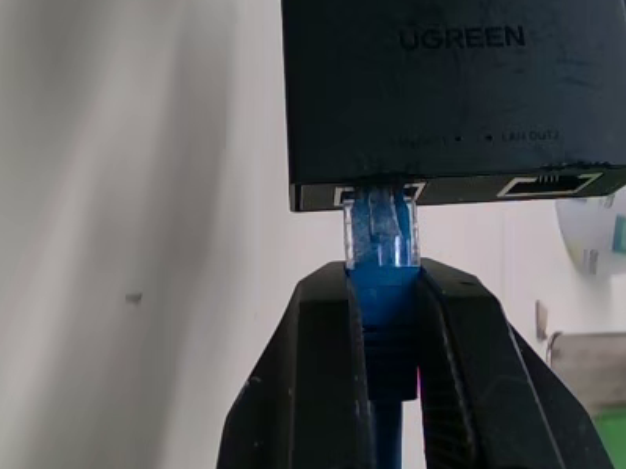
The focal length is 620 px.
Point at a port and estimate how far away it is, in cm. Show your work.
Pixel: (543, 185)
Edge pixels: (504, 187), (590, 184)
Apparent span = √((590 − 504)² + (187 − 184)²) = 86 px
Real span ≈ 1.4 cm
Depth = focal length × real span ÷ apparent span = 620 × 1.4 ÷ 86 = 10.1 cm
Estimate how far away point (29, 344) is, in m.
0.126
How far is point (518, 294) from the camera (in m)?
0.364
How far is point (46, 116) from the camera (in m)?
0.141
